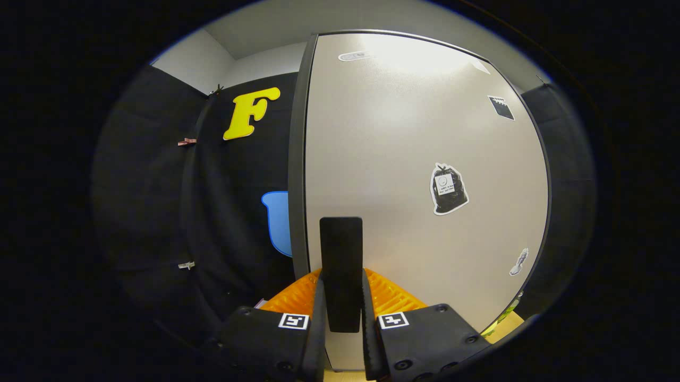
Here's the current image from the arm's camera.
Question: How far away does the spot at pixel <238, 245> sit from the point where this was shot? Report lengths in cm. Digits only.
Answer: 58

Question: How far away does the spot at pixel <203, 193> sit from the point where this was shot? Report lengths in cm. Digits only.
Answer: 57

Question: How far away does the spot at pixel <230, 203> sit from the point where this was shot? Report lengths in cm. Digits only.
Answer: 59

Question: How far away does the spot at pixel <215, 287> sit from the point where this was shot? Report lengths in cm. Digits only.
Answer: 53

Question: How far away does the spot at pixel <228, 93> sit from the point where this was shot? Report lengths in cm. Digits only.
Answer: 60

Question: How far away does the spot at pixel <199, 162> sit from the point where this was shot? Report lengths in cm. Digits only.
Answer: 57

